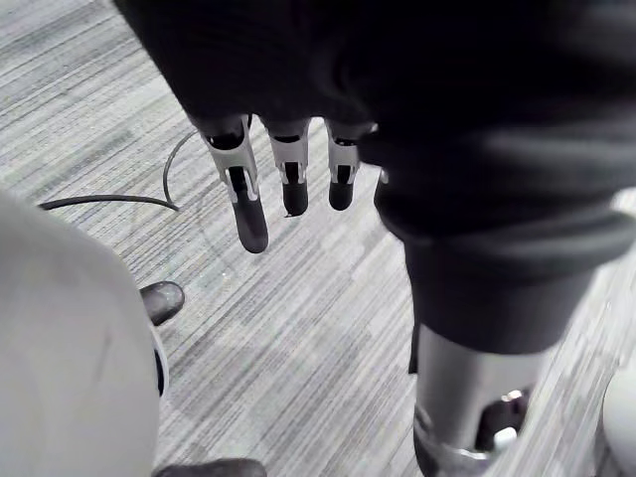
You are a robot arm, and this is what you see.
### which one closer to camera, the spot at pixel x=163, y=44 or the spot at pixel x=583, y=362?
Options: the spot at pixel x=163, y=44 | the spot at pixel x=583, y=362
the spot at pixel x=163, y=44

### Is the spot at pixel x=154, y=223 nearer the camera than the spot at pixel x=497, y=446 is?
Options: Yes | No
No

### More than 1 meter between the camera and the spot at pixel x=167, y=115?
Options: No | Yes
No

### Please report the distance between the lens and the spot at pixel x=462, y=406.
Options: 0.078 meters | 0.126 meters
0.078 meters

